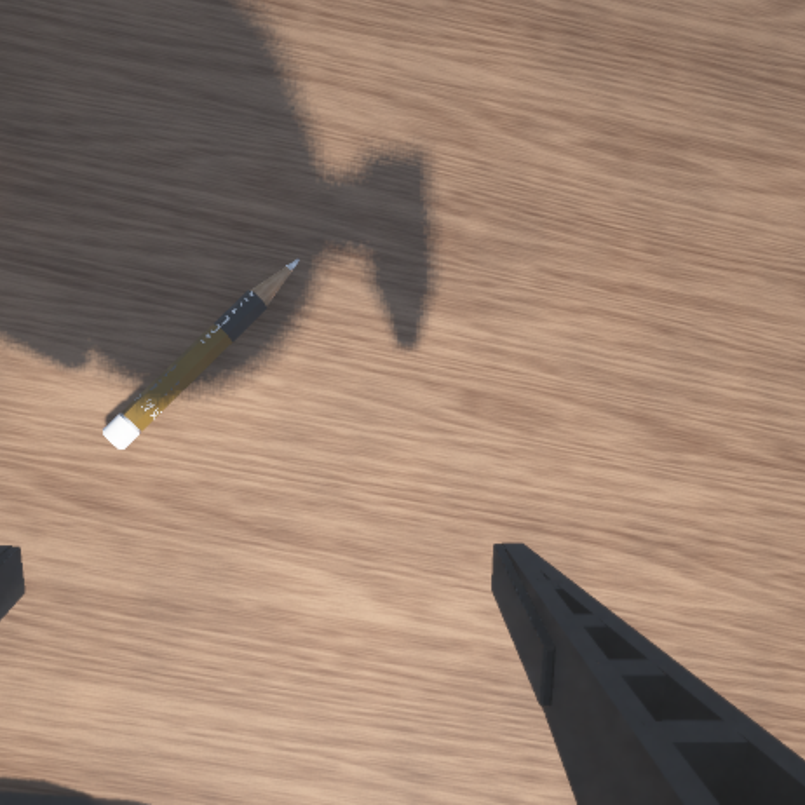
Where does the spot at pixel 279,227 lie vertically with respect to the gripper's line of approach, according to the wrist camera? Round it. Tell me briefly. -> 7 cm up relative to the gripper axis.
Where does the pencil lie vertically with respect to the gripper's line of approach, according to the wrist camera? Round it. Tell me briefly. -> 3 cm up relative to the gripper axis.
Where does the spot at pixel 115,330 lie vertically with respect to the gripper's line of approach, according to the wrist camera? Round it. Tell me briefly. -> 4 cm up relative to the gripper axis.
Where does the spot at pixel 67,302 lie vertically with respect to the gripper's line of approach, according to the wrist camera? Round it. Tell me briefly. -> 5 cm up relative to the gripper axis.
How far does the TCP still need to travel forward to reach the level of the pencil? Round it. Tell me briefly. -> Roughly 9 cm.
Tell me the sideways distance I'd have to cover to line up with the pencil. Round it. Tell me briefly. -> 3 cm left to line up with the pencil.
